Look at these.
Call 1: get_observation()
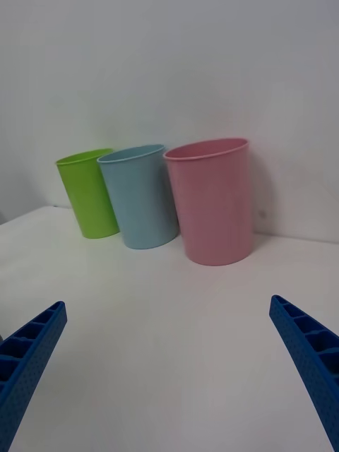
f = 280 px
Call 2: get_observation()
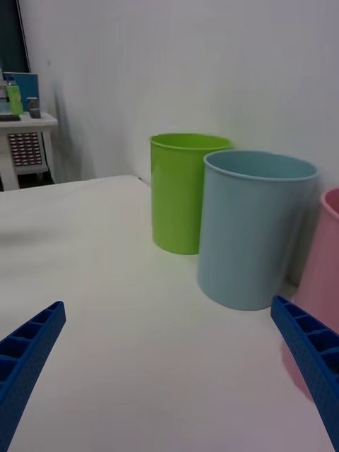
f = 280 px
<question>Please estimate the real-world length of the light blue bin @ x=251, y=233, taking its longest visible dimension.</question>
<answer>266mm</answer>
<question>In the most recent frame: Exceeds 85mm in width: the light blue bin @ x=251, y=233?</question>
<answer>Yes</answer>
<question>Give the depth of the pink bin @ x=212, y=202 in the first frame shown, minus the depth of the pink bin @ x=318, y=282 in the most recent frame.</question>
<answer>216mm</answer>
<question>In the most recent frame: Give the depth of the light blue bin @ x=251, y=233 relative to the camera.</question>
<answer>384mm</answer>
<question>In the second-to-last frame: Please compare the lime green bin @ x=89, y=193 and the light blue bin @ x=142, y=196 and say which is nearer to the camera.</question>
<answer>The light blue bin</answer>
